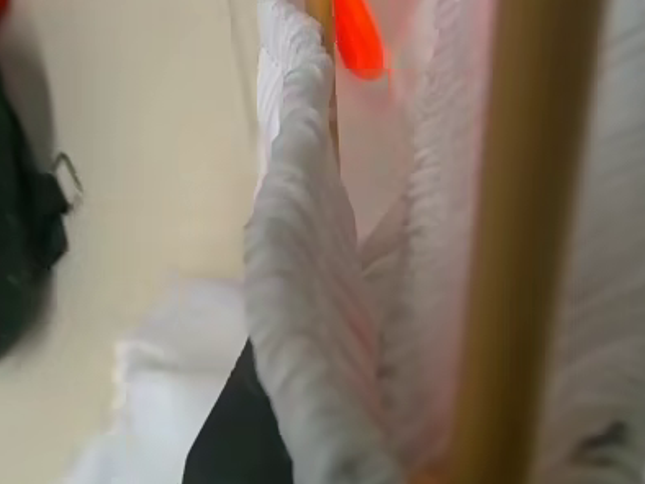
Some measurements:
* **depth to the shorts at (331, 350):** 8.4 cm.
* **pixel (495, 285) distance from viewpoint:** 10.0 cm.
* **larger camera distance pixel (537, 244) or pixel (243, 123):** Pixel (243, 123).
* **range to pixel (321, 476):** 7.0 cm.
